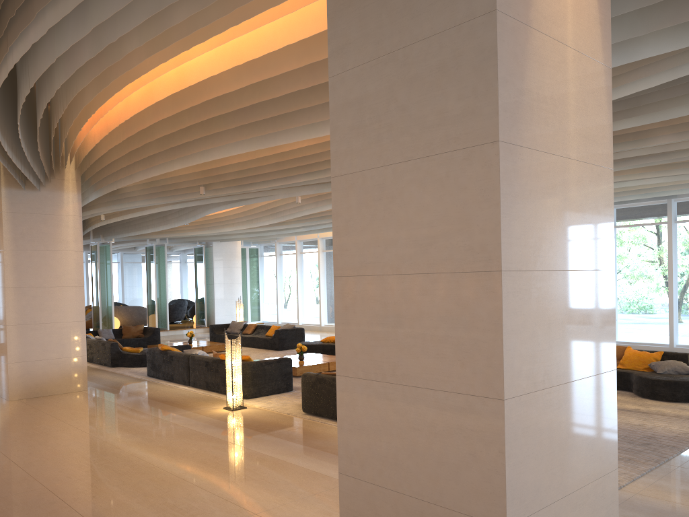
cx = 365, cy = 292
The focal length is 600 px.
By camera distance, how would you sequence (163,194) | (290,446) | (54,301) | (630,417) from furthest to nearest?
(163,194)
(54,301)
(630,417)
(290,446)

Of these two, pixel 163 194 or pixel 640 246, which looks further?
pixel 640 246

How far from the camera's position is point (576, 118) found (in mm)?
3398

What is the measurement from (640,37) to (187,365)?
8812 mm

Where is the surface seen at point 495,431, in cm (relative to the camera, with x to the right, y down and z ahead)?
(64, 68, 293)

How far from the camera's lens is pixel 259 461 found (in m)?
6.19

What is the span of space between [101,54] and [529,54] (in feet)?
13.0

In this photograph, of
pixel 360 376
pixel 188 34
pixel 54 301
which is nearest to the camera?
pixel 360 376

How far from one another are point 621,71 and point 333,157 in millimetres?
3234

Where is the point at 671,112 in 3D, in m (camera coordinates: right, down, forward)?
(3.28, -1.93, 6.38)

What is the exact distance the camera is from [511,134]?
2939mm

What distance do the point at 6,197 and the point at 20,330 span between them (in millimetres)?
2219

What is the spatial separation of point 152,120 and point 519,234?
5.80 metres

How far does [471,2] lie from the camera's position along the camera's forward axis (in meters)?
2.96

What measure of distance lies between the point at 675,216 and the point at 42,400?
13247 millimetres

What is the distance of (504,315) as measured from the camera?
2895mm

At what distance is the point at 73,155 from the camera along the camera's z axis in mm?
9908

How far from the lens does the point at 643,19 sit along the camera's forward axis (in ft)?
14.2

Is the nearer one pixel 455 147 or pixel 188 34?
pixel 455 147

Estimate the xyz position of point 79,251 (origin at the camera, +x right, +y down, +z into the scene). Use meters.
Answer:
(-5.10, -0.74, 10.64)

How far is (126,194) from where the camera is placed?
39.9ft

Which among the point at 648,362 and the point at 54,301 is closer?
the point at 648,362

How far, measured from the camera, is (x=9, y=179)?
9890mm
